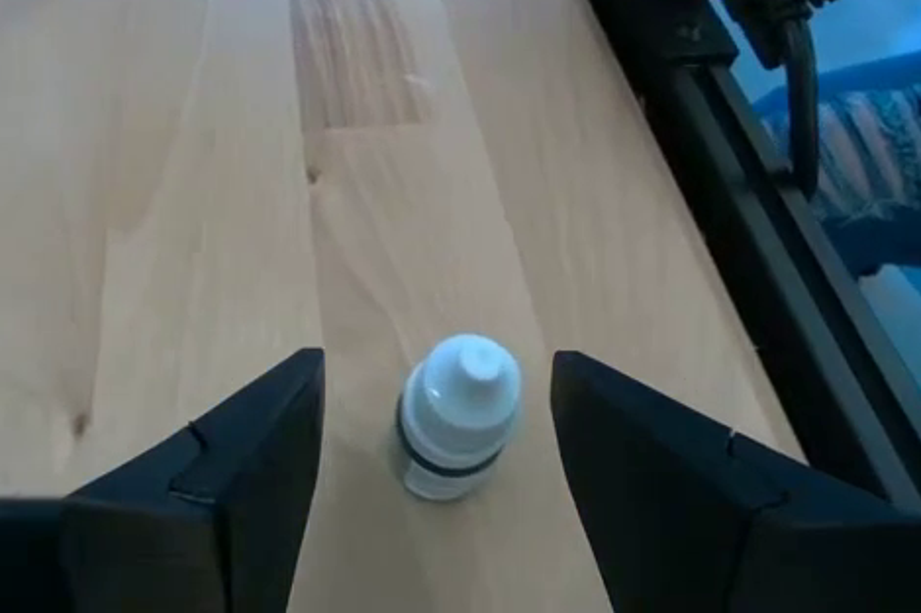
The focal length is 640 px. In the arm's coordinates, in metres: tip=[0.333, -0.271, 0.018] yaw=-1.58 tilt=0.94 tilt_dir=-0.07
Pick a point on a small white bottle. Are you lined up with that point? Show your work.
Small white bottle: pixel (459, 422)
Where the gripper would land if lowered straight down: (436, 377)
Error right in the image ≈ 0.002 m
Error up in the image ≈ -0.012 m
Image right, in the arm's axes = (cos(yaw), sin(yaw)) = (cos(-1.58), sin(-1.58)) = (-0.009, -1.000)
Image up, in the arm's axes = (-sin(yaw), cos(yaw)) = (1.000, -0.009)
Move = error right × image right + error up × image up = 0.002 × (-0.009, -1.000) + (-0.012) × (1.000, -0.009) = (-0.012, -0.002) m
Goal = tip + move = (0.333, -0.271) + (-0.012, -0.002) = (0.321, -0.273) m
Length of the move = √((-0.012)² + (-0.002)²) = 0.012 m
Lined up (within 0.02 m)? 0.012 < 0.02, so yes
